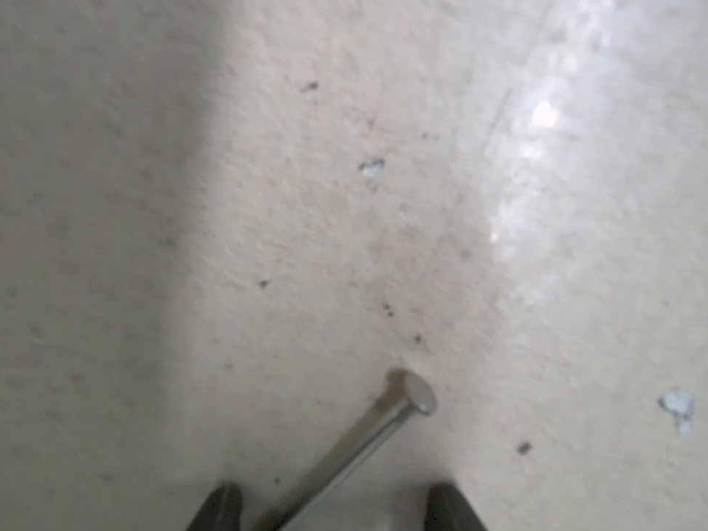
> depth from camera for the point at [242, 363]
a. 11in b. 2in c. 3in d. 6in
c
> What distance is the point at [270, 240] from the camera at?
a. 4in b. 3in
b
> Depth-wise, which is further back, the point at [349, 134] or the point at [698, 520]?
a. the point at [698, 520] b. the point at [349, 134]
a
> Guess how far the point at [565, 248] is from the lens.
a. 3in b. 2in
a
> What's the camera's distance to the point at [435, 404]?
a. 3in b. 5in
a
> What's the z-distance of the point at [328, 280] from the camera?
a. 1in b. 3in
b
